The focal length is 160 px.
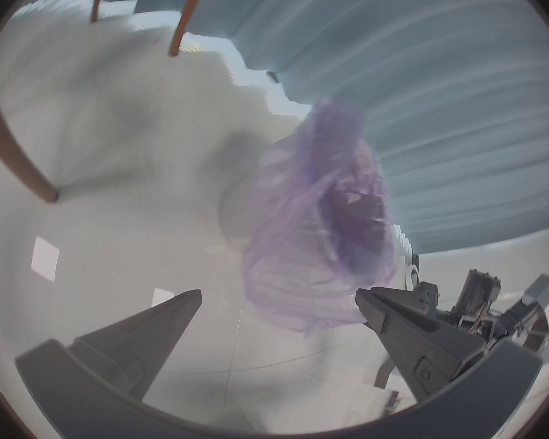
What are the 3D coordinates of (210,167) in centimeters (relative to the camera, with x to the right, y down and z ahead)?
(-13.2, -10.7, 31.6)

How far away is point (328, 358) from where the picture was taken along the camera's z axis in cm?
45.7

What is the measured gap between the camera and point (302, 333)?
0.401 m

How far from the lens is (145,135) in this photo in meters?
0.234

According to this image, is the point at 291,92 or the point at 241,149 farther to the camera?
the point at 291,92

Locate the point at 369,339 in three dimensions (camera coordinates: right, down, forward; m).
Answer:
(0.497, 0.642, 0.677)

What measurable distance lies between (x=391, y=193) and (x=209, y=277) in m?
0.994

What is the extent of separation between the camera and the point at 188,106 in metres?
0.290

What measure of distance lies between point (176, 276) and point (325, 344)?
0.510 metres

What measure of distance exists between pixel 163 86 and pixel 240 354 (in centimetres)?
60.6

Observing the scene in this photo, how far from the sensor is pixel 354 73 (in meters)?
0.369

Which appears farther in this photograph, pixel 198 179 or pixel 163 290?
pixel 198 179

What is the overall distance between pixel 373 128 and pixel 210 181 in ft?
2.113

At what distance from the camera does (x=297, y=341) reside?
0.385 meters

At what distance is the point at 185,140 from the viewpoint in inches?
11.22

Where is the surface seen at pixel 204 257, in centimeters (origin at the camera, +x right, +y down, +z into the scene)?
(-12.9, 7.0, 28.3)

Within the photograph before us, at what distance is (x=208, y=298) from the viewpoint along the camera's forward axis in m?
0.273

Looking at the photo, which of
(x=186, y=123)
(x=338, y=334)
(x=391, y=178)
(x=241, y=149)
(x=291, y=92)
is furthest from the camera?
(x=391, y=178)

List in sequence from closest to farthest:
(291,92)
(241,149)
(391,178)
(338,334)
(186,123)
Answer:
(186,123), (241,149), (291,92), (338,334), (391,178)

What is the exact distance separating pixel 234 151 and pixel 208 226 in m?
0.184

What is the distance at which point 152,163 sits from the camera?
24.2 cm

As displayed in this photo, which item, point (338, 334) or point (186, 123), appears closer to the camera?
point (186, 123)

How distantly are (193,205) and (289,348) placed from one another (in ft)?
1.381
